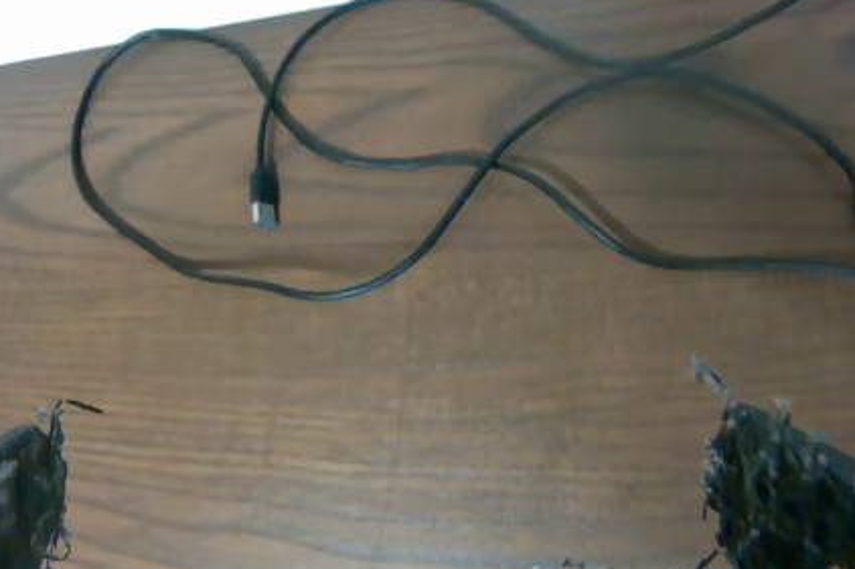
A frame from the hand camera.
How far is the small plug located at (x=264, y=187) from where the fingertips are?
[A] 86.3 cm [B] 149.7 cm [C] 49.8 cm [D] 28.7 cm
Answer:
D
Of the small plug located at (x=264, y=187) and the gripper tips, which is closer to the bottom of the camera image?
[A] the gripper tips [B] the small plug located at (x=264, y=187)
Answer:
A
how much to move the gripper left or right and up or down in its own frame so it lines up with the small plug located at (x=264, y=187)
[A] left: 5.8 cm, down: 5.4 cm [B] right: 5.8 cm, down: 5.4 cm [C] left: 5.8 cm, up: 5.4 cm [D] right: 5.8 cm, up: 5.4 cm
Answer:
A
